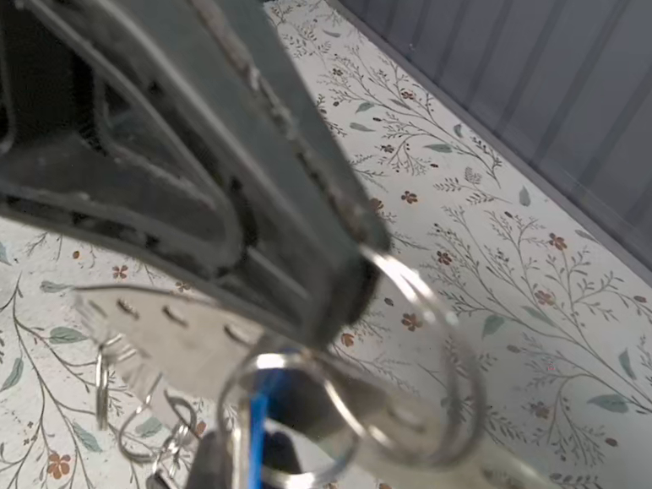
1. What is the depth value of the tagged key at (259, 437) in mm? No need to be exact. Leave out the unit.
89
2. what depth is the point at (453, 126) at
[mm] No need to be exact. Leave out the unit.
696
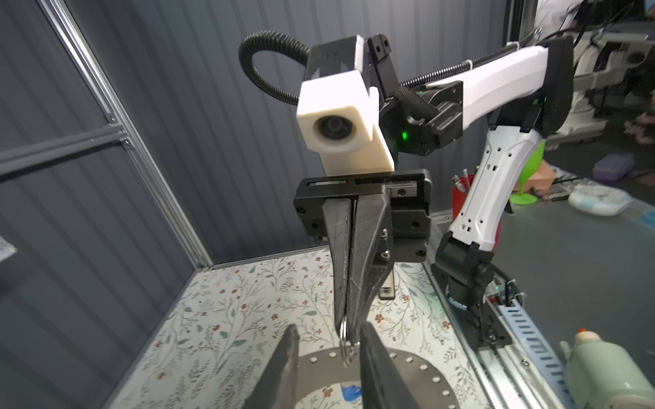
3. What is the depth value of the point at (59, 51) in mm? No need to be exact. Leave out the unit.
517
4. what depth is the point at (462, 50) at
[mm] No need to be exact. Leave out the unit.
551
